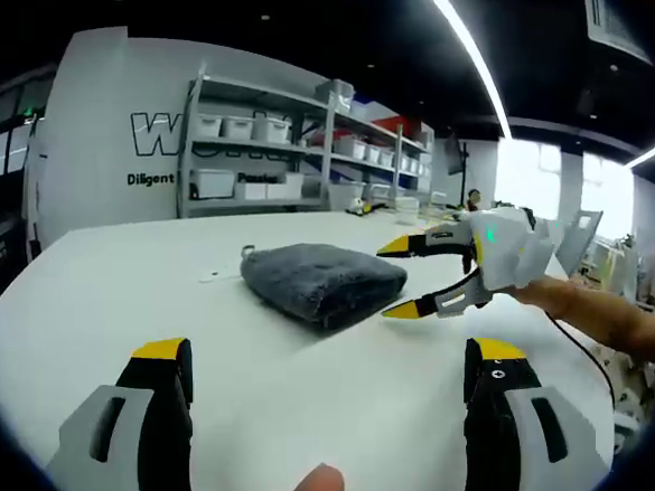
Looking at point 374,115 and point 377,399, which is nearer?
point 377,399

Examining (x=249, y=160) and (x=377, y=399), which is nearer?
(x=377, y=399)

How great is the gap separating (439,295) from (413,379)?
0.323 feet

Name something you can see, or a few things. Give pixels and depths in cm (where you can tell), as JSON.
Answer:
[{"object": "white wall bearing large lettering", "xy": [171, 139], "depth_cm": 189.8}, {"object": "folded grey towel", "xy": [320, 280], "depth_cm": 25.4}, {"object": "broad white worktable", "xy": [110, 295]}]

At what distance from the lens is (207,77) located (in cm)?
144.9

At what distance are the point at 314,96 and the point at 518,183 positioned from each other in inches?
202.25

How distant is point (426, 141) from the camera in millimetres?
4427

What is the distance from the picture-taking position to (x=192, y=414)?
0.119 metres

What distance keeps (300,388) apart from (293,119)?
10.719ft

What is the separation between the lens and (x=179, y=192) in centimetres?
209.5

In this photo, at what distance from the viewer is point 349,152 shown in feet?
9.868

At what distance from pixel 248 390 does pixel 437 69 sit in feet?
13.447

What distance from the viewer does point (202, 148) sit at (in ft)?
7.059

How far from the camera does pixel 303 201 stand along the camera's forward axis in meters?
2.533

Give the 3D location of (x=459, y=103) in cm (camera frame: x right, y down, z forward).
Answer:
(267.1, -284.0, 360.7)

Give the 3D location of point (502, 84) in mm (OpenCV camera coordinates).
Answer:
(3062, -2780, 2548)

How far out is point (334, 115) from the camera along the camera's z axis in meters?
2.691
